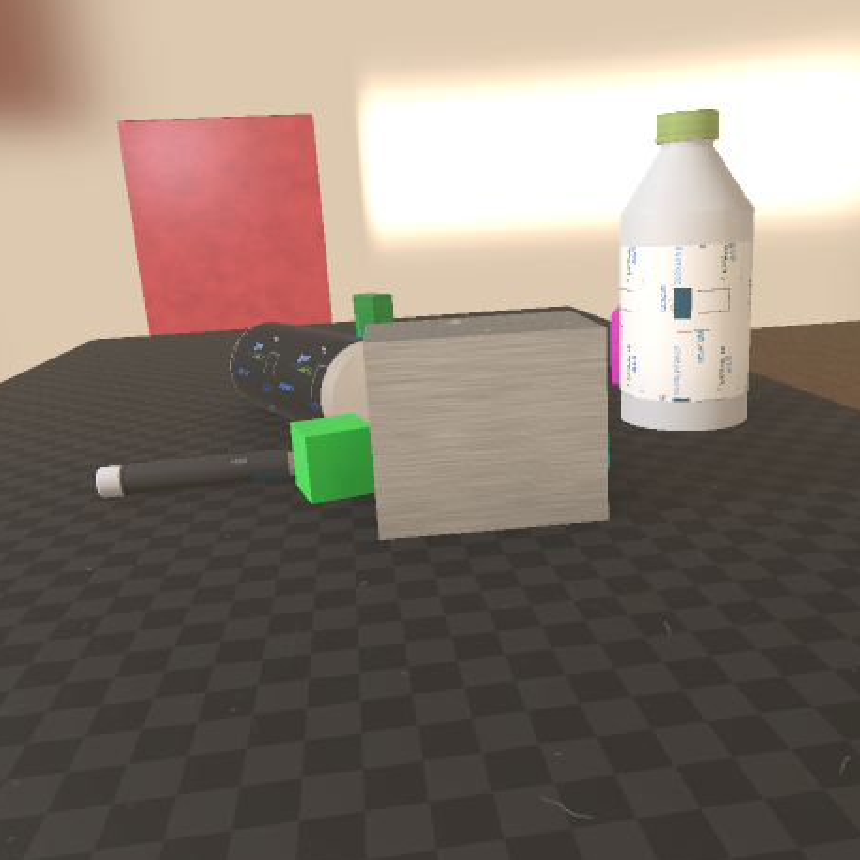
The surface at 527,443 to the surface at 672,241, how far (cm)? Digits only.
15.5

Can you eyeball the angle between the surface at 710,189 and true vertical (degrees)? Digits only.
33

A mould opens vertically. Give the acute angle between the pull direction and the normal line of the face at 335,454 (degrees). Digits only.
90

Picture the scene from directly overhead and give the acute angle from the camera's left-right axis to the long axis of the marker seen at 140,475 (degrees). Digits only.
8

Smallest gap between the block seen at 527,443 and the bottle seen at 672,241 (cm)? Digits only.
8.4

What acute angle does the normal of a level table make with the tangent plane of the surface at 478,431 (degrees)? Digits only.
0

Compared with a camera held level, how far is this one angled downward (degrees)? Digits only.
15

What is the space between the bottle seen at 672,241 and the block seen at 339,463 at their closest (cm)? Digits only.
14.8

